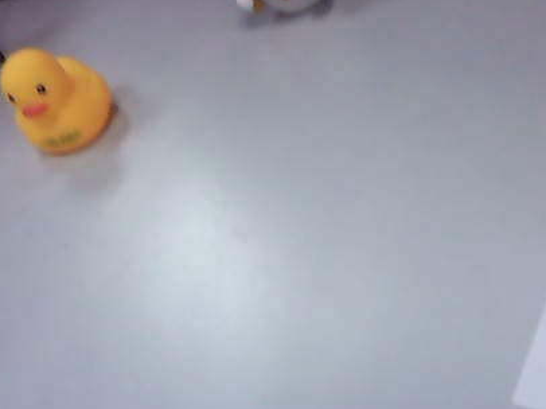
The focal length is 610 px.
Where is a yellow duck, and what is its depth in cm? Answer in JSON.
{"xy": [59, 96], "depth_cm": 27.0}
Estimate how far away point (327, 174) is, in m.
0.24
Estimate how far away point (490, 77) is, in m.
0.25
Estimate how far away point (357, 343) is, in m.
0.19
